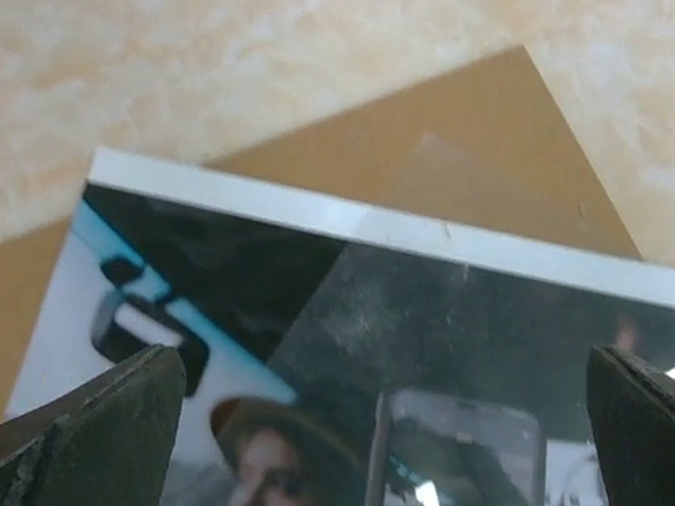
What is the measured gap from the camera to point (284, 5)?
359 mm

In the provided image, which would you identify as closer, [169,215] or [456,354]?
[456,354]

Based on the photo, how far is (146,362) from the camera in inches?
5.19

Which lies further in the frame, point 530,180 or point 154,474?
point 530,180

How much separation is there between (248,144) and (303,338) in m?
0.097

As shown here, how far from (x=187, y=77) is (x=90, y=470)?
27.2 centimetres

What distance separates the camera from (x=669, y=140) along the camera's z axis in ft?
1.070

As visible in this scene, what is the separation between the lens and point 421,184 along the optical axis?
32.1 centimetres

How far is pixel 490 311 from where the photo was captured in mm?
301

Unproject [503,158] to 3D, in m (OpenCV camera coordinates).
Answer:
(0.077, -0.044, 0.323)

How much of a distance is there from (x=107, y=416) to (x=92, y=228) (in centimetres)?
22.5

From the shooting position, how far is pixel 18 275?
0.316 m

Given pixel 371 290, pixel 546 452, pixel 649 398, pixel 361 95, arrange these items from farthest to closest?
1. pixel 361 95
2. pixel 371 290
3. pixel 546 452
4. pixel 649 398

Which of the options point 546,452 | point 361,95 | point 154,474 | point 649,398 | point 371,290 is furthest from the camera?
point 361,95

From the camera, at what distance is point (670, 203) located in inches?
12.44

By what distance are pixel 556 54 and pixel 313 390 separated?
200 mm

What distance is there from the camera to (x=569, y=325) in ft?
0.977

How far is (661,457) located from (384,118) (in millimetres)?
248

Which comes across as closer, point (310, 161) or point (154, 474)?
point (154, 474)

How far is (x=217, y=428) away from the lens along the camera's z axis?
291mm

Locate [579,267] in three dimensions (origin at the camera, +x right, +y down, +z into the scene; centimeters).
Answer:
(10.7, 0.7, 30.6)

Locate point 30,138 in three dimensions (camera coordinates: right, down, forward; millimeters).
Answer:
(-143, -54, 341)
